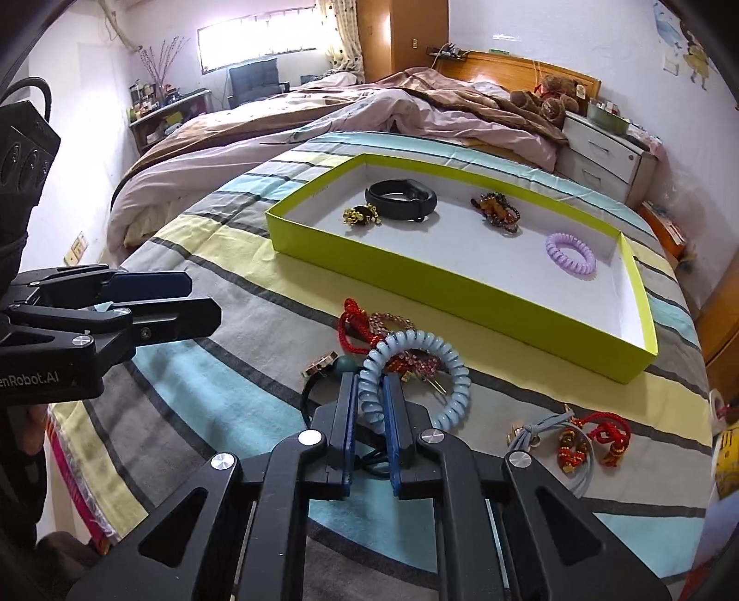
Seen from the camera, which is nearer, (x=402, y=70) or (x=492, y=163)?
(x=492, y=163)

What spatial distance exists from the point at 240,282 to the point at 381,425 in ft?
0.469

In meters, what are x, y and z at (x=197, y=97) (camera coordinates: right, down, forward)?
(-1.484, -1.856, 1.616)

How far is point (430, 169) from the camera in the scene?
0.253 m

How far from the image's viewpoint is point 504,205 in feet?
0.725

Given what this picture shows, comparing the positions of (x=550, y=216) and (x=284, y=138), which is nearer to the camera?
(x=550, y=216)

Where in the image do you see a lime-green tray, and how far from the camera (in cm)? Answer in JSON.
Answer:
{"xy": [462, 282], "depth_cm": 14.2}

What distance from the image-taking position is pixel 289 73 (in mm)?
1950

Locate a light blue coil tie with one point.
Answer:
(434, 352)

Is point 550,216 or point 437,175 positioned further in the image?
point 437,175

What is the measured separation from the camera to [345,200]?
0.260 m

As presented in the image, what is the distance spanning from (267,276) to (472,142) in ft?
3.140

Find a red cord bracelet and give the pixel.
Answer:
[350, 324]

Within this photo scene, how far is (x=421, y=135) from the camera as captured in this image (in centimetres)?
79.1

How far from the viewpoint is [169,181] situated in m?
0.526

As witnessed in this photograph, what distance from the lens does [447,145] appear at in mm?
380

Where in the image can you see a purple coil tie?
(571,248)

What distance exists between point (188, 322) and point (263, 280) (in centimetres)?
9.1

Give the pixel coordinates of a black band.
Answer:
(401,198)

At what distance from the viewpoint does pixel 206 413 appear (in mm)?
127

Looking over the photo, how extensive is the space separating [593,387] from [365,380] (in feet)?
0.449

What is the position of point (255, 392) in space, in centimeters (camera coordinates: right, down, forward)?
(-5.9, 4.3, 13.8)
